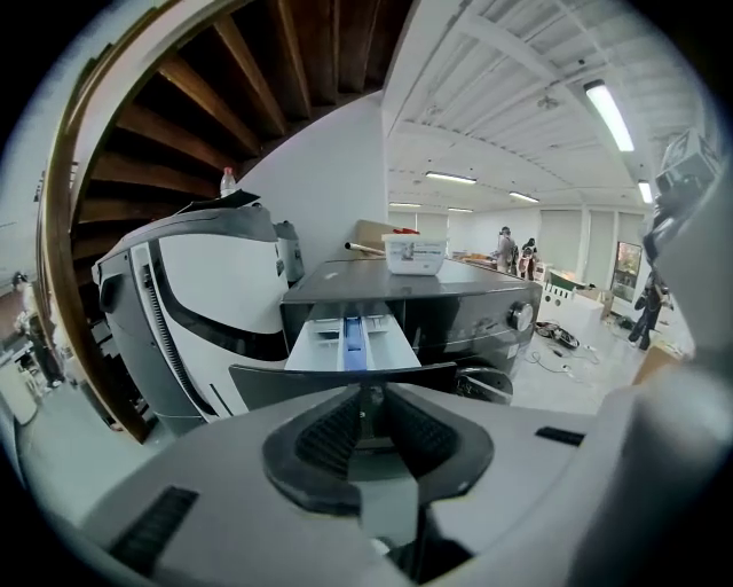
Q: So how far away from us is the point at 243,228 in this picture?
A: Around 15.6 inches.
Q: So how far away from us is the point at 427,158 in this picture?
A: Around 105.2 inches.
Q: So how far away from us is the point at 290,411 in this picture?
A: Around 2.7 inches.
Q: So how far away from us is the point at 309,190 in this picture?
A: Around 53.2 inches.
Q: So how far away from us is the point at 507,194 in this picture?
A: Around 140.7 inches.
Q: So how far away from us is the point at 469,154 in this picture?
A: Around 89.1 inches.
